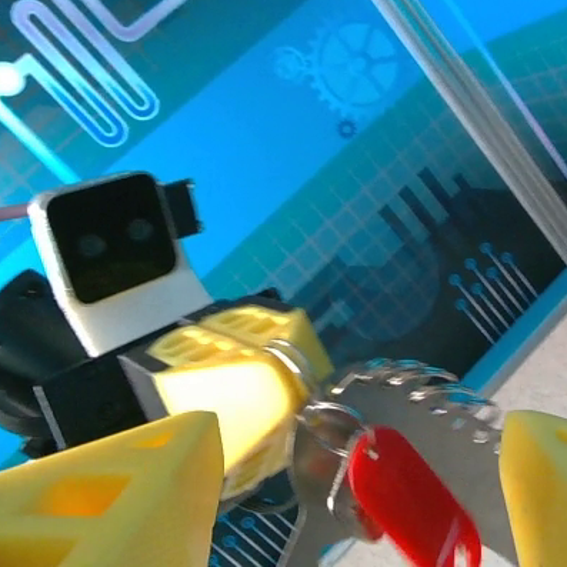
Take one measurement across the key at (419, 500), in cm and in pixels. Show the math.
True size ≈ 1.8 cm
Endpoints: (380, 534), (441, 482)
Size in pixels = √((441 − 380)² + (534 − 482)²) = 80 px
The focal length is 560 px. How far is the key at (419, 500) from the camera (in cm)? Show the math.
Depth = focal length × true size / size in pixels = 560 × 1.8 / 80 = 12.6 cm
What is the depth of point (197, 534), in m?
0.082
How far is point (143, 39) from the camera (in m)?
0.728
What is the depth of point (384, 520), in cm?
12.3
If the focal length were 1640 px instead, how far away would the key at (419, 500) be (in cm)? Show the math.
Depth = focal length × true size / size in pixels = 1640 × 1.8 / 80 = 36.9 cm
